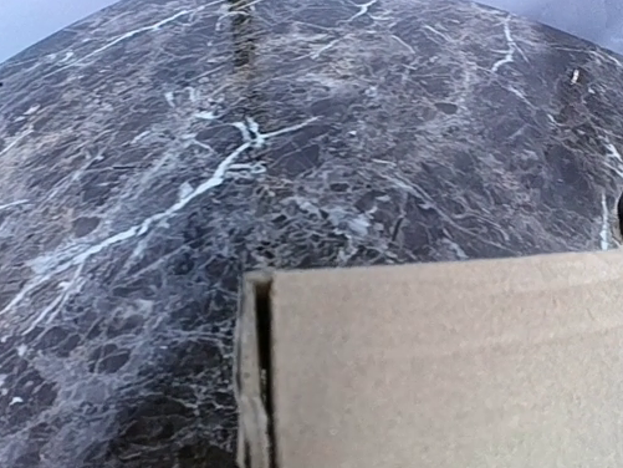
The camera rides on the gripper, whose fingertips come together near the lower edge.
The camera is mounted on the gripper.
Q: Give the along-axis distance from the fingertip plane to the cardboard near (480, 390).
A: Roughly 43mm
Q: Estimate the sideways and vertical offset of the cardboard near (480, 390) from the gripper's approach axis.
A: Right 83mm, down 31mm
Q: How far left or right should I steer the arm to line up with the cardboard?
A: Right 83mm
